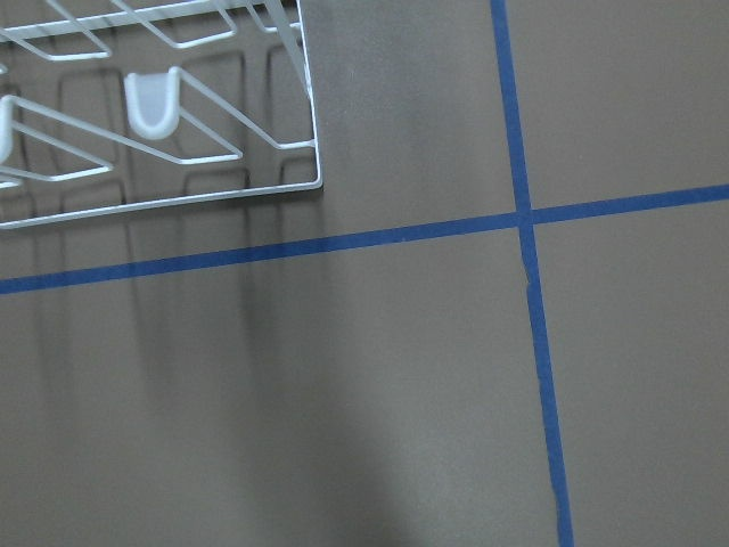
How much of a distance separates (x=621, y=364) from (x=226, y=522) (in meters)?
0.285

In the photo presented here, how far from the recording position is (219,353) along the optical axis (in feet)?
1.173

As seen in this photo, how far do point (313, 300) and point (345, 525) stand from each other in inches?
6.03

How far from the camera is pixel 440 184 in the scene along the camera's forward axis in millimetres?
353

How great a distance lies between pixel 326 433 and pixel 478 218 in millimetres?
177

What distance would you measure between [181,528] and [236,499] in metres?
0.043

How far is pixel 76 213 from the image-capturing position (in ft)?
1.165

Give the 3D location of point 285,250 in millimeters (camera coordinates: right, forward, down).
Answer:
(-54, 356, -15)

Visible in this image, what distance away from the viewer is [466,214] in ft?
1.155

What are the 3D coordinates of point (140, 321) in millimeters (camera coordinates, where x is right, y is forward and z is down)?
(-153, 359, 34)

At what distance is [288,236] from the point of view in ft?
1.167

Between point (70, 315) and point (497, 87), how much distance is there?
1.077ft

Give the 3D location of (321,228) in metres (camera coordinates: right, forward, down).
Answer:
(-0.030, 0.355, -0.029)

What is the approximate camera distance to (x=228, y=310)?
1.172 ft

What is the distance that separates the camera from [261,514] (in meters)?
0.356

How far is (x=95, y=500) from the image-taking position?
1.180 feet

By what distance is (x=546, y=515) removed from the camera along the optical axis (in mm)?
350

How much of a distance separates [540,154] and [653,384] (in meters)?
0.170
